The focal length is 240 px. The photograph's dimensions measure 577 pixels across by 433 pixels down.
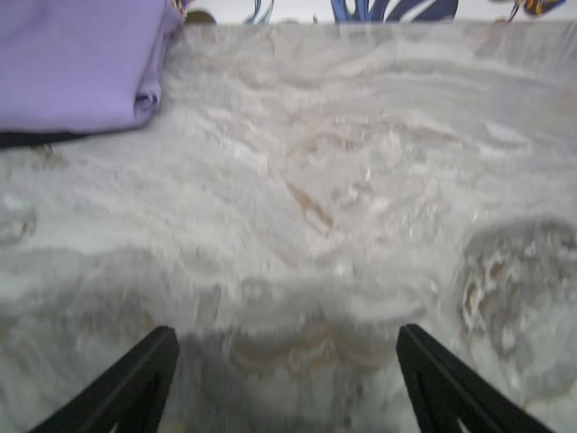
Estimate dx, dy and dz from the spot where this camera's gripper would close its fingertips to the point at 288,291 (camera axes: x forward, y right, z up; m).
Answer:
(0.040, 0.000, 0.007)

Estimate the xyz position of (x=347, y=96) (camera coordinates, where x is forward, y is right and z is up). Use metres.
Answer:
(0.235, 0.058, 0.112)

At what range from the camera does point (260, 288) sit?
138 millimetres

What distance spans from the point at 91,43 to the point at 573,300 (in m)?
0.365

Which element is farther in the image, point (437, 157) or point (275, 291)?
point (437, 157)

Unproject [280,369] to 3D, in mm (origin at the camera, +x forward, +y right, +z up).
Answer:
(119, -4, -68)

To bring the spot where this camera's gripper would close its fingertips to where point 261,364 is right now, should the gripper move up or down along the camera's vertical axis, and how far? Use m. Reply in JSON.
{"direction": "down", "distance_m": 0.021}

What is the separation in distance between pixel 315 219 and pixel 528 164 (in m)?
0.177

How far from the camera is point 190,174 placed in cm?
18.2

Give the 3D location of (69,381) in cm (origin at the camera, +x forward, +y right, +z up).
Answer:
(11.6, -10.2, -7.2)

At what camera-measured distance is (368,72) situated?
0.260 metres

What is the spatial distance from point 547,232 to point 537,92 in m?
0.174

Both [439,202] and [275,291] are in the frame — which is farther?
[439,202]

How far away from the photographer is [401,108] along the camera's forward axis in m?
0.226

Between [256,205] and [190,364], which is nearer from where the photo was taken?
[190,364]

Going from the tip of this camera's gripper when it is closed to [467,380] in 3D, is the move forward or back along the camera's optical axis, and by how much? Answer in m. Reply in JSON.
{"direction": "back", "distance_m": 0.035}

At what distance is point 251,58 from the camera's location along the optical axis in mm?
274

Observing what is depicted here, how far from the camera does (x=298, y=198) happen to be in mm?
171

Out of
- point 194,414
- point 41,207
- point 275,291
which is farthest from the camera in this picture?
point 41,207

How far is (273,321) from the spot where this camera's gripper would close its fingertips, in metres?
0.033

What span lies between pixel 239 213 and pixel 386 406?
0.406 ft

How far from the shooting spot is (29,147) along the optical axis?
0.198 m

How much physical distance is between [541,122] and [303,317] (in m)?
0.271

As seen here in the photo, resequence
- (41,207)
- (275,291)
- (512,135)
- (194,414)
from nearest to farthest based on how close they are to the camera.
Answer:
(194,414), (275,291), (41,207), (512,135)

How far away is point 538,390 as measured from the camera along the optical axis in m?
0.115

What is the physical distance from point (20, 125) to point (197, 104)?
127 mm

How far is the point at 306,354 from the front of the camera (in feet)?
0.400
